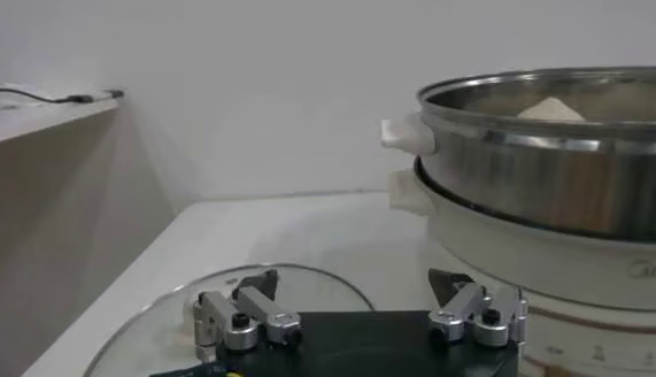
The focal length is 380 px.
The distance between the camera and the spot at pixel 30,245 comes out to 0.801m.
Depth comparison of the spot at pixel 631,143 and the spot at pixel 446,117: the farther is the spot at pixel 446,117.
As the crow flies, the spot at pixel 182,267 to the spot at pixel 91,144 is 0.360m.
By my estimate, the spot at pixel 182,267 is 0.527m from the camera.
